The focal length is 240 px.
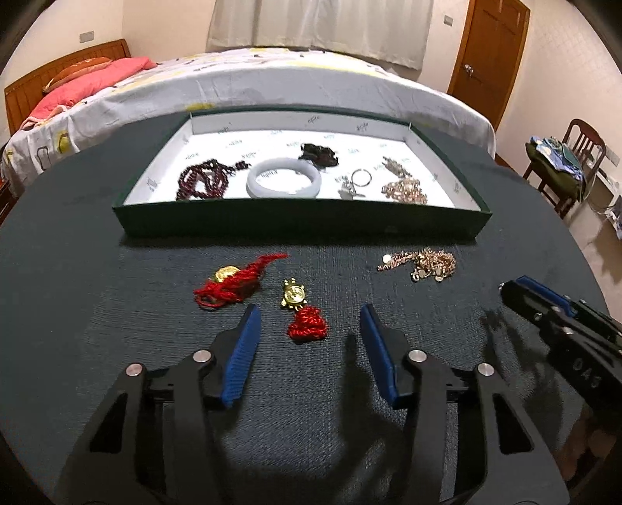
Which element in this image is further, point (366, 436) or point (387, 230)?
point (387, 230)

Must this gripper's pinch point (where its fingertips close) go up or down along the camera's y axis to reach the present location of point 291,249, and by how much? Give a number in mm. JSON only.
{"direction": "up", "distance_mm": 36}

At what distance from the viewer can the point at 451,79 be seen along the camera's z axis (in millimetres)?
1450

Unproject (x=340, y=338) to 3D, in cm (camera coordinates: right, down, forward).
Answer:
(1.7, 5.0, 13.0)

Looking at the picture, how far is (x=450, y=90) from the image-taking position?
4.997 ft

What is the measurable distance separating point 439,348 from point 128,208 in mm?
233

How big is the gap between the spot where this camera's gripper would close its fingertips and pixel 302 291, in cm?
1.6

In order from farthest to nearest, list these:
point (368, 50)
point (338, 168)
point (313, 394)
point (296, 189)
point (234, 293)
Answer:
point (368, 50), point (338, 168), point (296, 189), point (234, 293), point (313, 394)

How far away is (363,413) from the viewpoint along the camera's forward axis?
10.2 centimetres

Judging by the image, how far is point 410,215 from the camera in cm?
16.8

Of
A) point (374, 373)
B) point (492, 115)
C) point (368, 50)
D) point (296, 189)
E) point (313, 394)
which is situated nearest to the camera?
point (374, 373)

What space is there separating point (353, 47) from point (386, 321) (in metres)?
1.917

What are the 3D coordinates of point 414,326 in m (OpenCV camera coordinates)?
(0.066, 0.048, 0.138)

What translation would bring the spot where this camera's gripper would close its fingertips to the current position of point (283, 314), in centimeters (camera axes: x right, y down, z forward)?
(-1.6, 0.2, 0.6)

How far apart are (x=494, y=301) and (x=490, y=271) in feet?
0.109

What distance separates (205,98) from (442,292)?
0.589 m

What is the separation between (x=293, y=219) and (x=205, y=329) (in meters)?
0.091

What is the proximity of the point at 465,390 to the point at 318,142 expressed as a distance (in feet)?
0.966

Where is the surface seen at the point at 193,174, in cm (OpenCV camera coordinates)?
(-11.0, -7.2, 19.8)

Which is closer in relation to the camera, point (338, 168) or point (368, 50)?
point (338, 168)

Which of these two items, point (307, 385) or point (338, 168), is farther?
point (338, 168)

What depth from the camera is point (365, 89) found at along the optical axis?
45.4 centimetres

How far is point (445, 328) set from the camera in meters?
0.138

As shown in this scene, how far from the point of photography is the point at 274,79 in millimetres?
434

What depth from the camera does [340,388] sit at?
11.1 centimetres

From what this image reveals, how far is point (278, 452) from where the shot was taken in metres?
0.085

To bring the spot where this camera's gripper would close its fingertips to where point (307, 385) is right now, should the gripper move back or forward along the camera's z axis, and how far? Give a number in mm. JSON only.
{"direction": "back", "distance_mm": 20}
